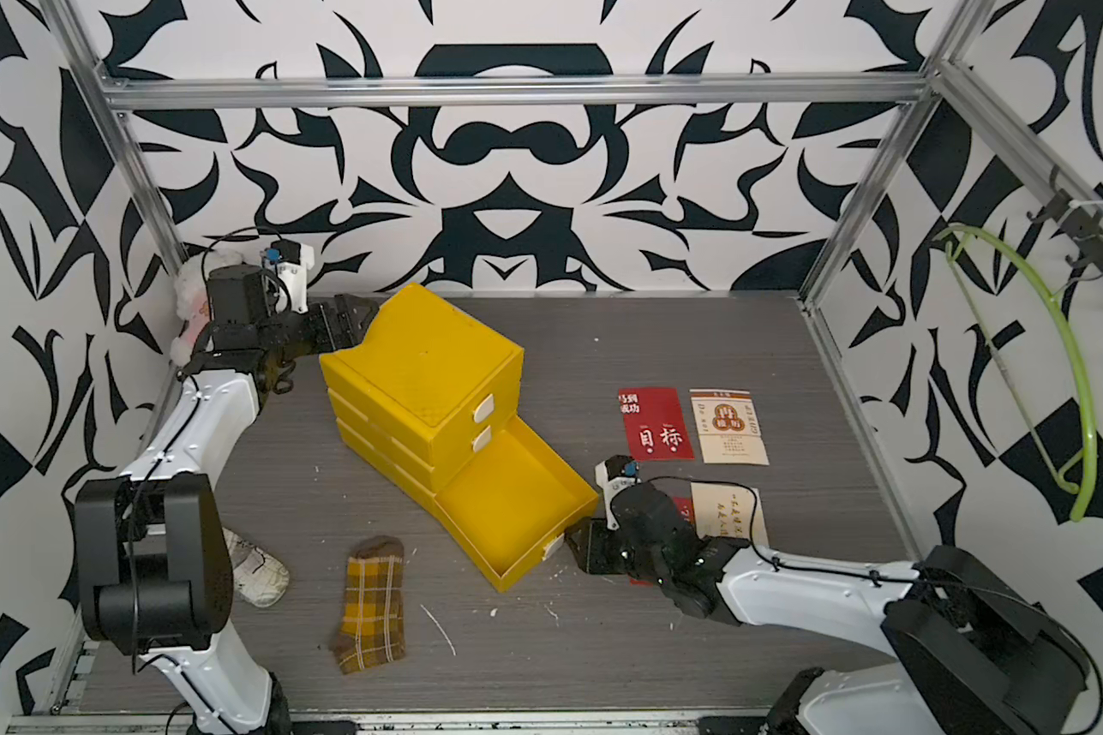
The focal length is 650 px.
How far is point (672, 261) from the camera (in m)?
1.214
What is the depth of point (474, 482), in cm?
96.7
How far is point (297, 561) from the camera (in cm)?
89.3
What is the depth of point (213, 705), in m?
0.585
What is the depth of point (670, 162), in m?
1.069
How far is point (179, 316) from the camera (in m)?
1.180
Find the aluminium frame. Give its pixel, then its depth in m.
(936, 86), 0.911 m
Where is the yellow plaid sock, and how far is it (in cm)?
(373, 632), 83.3 cm
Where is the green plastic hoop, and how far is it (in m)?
(1094, 438), 0.674 m
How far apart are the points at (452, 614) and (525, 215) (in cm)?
66.2
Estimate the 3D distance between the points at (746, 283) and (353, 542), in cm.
86.6
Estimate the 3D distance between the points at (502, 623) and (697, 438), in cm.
42.6
